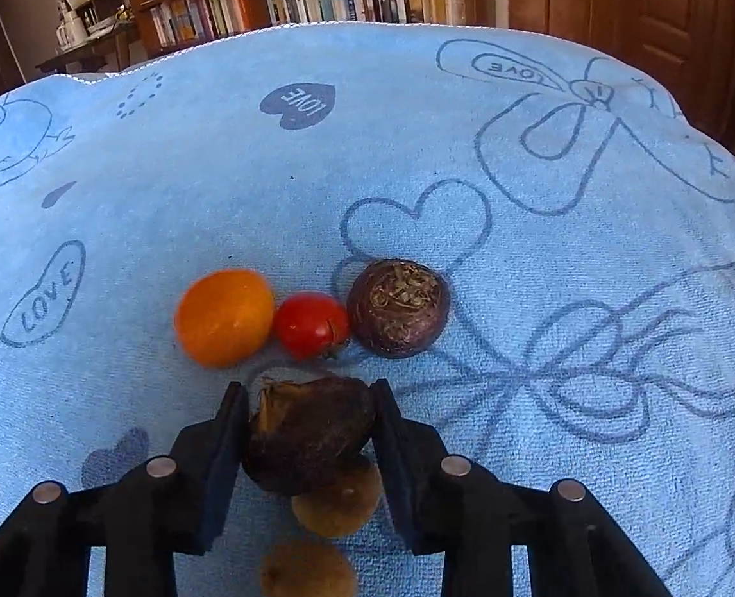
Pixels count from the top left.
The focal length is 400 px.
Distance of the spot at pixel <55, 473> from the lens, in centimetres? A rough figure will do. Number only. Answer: 12
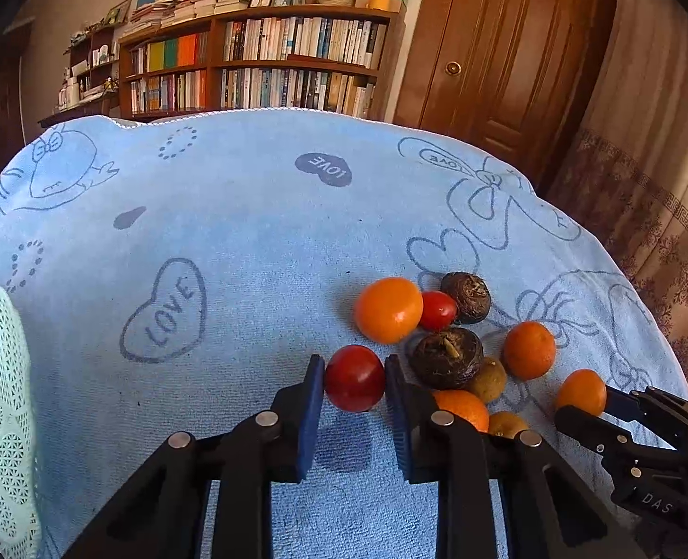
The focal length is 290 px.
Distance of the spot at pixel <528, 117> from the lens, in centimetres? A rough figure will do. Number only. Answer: 98
